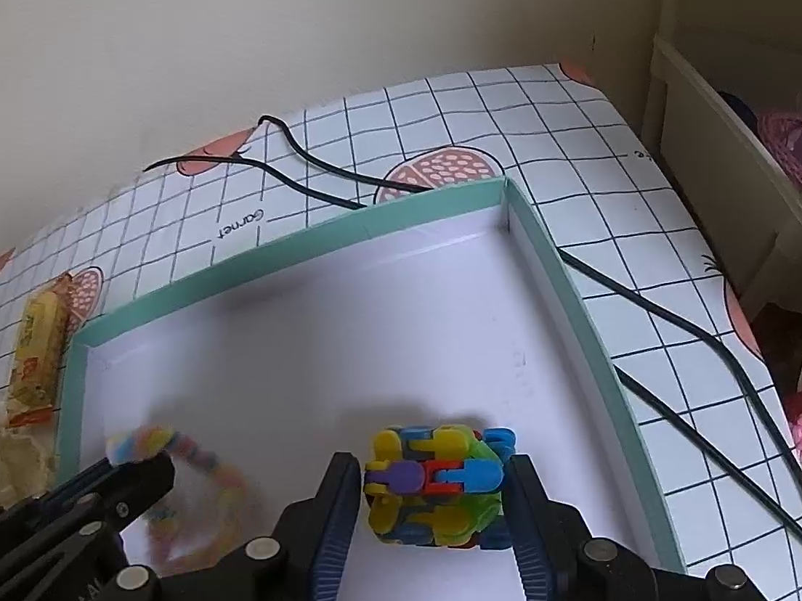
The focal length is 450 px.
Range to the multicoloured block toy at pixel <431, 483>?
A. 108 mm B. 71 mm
A. 108 mm
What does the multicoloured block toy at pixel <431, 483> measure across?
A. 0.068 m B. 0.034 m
B. 0.034 m
